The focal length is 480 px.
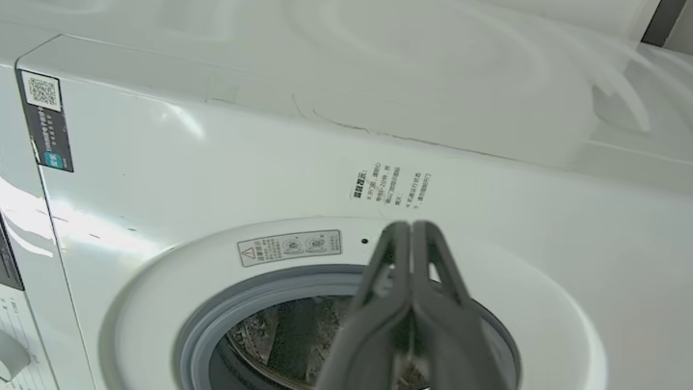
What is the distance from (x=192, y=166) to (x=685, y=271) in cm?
37.2

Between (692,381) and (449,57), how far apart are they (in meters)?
0.401

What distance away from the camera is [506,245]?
0.337 metres

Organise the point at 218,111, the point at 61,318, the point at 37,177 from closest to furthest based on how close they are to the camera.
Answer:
the point at 218,111
the point at 37,177
the point at 61,318

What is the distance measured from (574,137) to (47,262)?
41.9cm

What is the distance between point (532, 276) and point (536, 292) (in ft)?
0.066

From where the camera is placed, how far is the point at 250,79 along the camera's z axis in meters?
0.328

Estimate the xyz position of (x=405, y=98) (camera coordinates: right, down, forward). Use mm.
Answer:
(44, -72, 352)

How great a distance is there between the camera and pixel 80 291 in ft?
1.337

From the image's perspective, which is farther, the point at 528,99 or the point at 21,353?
the point at 21,353

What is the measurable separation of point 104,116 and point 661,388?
20.77 inches

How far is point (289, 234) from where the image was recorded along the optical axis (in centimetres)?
37.5

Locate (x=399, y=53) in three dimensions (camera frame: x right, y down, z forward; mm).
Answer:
(50, -132, 443)

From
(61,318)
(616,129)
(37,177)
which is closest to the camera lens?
(37,177)

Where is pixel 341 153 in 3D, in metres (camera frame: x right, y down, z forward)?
(-0.002, -0.027, 0.307)

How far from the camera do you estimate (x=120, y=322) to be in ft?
1.452

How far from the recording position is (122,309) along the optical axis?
432 millimetres

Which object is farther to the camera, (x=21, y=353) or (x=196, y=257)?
(x=21, y=353)

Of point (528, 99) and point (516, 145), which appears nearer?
point (516, 145)

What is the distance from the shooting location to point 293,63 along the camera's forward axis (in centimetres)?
36.8

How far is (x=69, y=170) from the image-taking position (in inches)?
13.24

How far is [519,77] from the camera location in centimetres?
45.7

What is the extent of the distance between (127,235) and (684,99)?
23.43 inches
